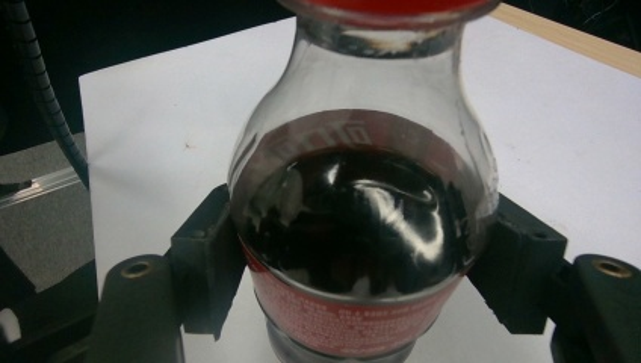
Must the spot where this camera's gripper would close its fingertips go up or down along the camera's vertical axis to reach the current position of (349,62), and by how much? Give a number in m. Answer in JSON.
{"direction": "up", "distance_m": 0.027}

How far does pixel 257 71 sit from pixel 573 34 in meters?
0.374

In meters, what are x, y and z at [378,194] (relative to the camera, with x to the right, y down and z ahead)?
(0.011, 0.003, 0.064)

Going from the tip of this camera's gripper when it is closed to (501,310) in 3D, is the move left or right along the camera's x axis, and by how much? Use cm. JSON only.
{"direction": "right", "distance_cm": 3.7}

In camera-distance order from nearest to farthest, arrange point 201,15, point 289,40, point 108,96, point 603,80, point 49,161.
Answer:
point 603,80, point 108,96, point 289,40, point 201,15, point 49,161

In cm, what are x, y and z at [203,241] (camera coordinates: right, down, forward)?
(-2.6, 1.3, 7.2)

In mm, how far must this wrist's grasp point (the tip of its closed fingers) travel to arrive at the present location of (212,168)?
189

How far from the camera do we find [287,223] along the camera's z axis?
6.9 centimetres

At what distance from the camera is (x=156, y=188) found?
0.263 m

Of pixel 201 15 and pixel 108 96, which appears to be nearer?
pixel 108 96

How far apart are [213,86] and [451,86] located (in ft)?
1.117

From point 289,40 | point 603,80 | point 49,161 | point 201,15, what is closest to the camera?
point 603,80

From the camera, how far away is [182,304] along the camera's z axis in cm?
7.6

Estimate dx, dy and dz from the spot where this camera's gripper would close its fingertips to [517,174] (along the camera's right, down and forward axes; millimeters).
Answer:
(138, -11, 131)

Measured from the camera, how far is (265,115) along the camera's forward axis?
0.075 metres

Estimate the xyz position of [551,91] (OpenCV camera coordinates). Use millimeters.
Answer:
(218, -85, 308)

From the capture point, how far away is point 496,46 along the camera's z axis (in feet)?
1.222

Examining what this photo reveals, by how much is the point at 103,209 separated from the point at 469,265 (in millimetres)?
271

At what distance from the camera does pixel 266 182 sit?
2.83 inches

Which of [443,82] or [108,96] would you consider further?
[108,96]

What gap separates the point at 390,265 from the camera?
0.066 metres

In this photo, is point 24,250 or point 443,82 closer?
point 443,82

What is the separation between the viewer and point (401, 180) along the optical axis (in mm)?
65

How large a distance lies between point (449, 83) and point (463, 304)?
0.159m

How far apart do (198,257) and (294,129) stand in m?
0.035

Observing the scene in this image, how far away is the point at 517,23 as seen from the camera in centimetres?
40.8

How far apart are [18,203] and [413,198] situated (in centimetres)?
165.6
